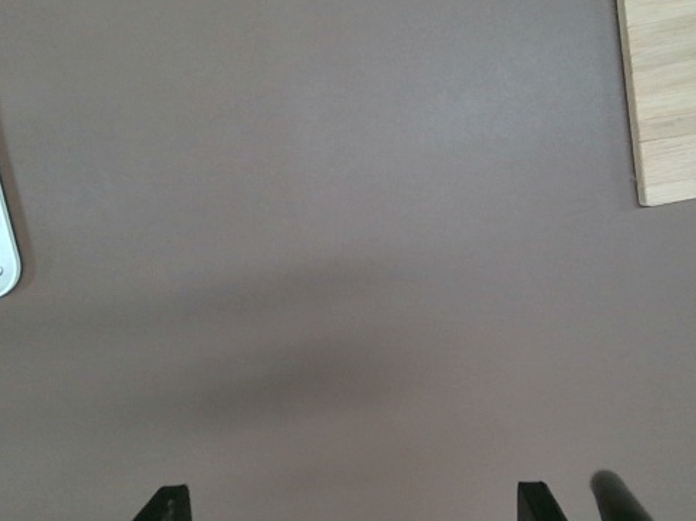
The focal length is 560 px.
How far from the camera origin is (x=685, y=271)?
47.7 cm

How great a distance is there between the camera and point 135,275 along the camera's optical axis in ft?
1.730

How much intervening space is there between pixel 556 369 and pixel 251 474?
31.3 cm

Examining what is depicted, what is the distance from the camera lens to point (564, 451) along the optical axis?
1.675 feet

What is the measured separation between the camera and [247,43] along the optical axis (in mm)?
488

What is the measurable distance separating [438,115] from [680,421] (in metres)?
0.367

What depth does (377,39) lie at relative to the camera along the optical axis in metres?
0.477

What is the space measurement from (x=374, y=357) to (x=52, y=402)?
319 millimetres

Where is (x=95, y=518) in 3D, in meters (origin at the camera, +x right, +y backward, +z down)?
(-0.257, -0.568, 0.264)

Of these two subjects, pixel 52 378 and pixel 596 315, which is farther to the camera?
pixel 52 378

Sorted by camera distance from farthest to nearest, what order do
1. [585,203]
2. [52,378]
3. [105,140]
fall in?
[52,378] → [105,140] → [585,203]

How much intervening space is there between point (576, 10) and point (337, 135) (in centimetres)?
22.6

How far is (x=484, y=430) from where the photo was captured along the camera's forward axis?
515 millimetres

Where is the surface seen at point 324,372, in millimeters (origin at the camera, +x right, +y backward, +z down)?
(-22, -523, 107)

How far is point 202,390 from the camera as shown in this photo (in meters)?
0.537

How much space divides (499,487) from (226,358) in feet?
0.959

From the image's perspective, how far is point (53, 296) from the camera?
21.19 inches

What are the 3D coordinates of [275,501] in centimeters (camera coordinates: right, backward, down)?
(-7.2, -54.6, 24.1)

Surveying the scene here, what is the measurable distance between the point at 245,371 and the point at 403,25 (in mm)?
341

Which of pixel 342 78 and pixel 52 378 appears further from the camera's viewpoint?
pixel 52 378

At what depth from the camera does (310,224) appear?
505 millimetres

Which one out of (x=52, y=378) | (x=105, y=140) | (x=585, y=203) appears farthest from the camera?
(x=52, y=378)
